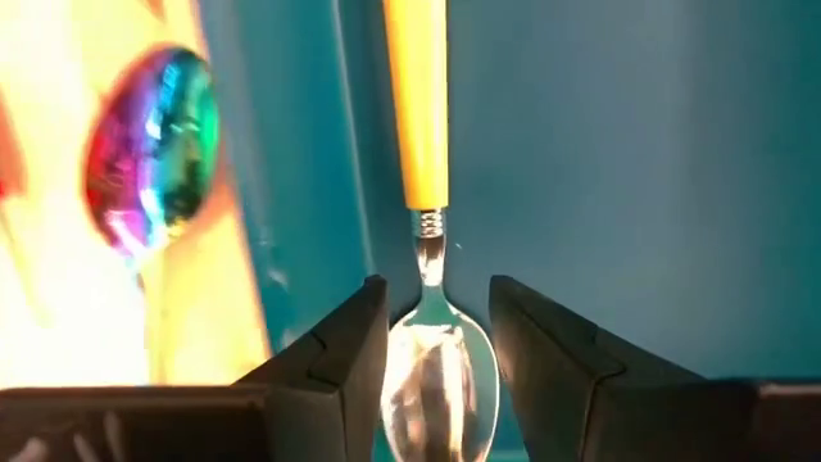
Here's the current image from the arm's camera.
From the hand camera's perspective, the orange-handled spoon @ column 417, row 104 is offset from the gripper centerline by 4.7 centimetres up.
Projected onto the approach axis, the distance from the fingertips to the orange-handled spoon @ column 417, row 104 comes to 2.7 centimetres.
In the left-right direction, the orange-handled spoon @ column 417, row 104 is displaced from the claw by 0.8 centimetres left.
